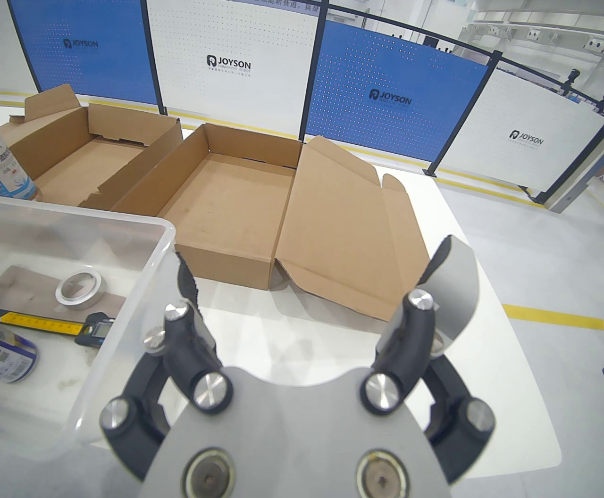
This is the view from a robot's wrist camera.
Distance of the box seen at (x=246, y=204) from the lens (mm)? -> Somewhere near 411 mm.
